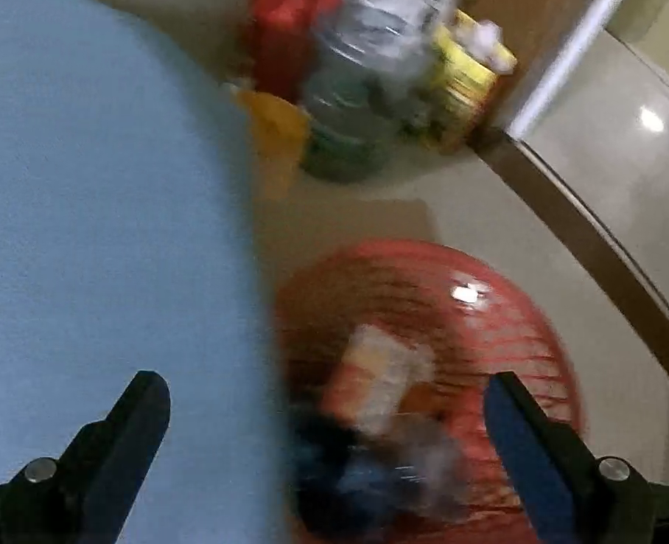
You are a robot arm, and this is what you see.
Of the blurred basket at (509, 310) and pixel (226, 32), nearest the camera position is the blurred basket at (509, 310).
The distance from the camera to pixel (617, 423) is 947 mm.
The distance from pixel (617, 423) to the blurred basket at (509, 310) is 924 mm.
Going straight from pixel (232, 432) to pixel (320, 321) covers 160 mm.
